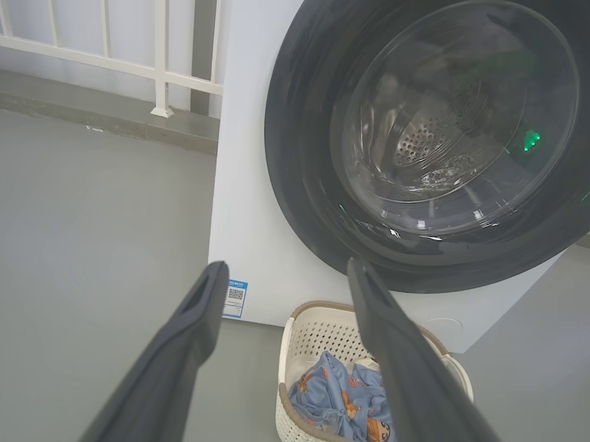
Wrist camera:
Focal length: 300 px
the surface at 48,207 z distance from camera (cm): 75.2
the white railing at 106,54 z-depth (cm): 103.9
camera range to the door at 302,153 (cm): 37.9
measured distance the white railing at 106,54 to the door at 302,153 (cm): 106.7
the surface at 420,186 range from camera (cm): 48.4
